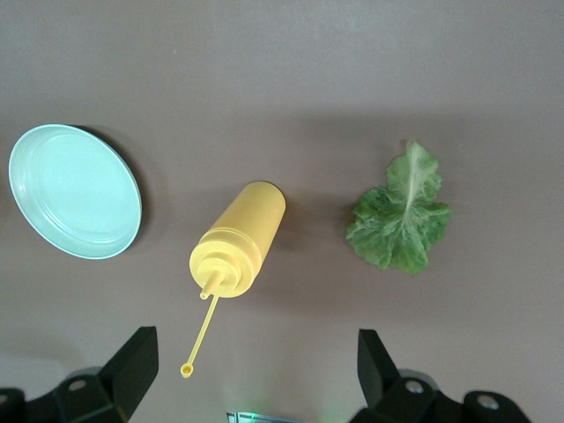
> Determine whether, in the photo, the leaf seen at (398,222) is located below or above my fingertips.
above
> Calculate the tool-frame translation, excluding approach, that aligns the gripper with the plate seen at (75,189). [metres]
0.289m to the left, 0.055m up
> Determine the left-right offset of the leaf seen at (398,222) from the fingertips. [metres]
0.153m to the right
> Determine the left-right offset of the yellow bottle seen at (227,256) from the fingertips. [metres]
0.038m to the left
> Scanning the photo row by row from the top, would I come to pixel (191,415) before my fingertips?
no
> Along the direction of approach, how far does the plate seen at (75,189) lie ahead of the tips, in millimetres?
about 339mm
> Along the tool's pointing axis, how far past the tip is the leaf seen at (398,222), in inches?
about 10.0in
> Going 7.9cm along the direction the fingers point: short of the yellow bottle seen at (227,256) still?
yes
